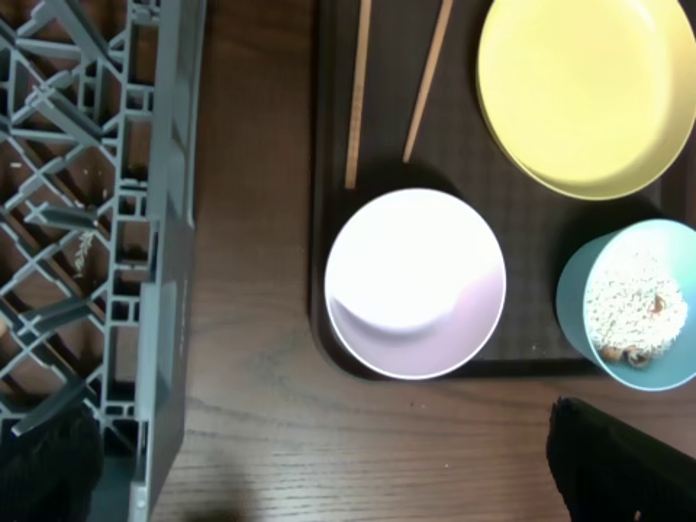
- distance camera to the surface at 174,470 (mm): 313
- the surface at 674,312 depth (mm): 383
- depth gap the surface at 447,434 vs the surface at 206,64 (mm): 48
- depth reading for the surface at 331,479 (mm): 339
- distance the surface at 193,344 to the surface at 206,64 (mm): 190
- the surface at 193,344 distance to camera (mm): 314
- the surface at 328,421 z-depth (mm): 338
